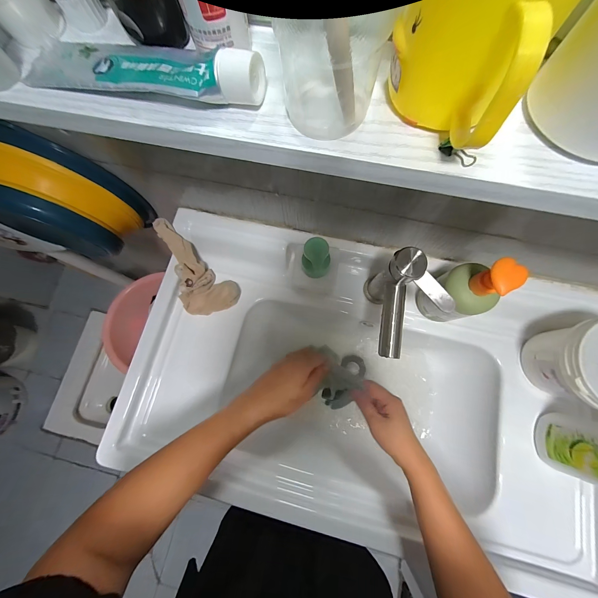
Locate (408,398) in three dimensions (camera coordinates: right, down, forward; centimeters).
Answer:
(23.4, 21.2, 56.0)

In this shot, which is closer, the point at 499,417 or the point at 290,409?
the point at 290,409

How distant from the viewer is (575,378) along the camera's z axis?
1.138ft

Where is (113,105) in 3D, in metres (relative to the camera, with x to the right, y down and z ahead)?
(-0.124, -0.129, 0.175)

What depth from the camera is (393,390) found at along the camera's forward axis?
57.6 centimetres

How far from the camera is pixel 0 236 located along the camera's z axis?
0.67 meters

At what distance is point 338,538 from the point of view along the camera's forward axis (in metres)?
0.40

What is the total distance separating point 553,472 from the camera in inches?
16.46

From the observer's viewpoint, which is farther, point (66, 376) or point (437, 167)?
point (66, 376)

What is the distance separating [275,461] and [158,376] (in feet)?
0.85

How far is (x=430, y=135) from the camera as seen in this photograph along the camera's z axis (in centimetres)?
15.8

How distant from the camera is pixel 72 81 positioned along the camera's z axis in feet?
0.57

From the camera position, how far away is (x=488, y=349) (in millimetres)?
487

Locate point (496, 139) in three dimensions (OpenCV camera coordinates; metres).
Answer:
(0.117, -0.095, 0.155)

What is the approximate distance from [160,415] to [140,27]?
0.50m

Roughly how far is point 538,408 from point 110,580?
0.60 m

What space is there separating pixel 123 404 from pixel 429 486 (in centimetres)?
47.5

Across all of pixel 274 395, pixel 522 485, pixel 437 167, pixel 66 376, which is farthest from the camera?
pixel 66 376

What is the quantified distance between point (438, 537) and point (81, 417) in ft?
5.23

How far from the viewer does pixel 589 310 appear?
16.54 inches

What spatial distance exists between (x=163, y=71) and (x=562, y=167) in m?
0.24

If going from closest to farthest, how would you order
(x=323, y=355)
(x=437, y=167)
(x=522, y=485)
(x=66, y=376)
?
(x=437, y=167)
(x=323, y=355)
(x=522, y=485)
(x=66, y=376)

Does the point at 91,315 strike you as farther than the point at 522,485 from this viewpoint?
Yes
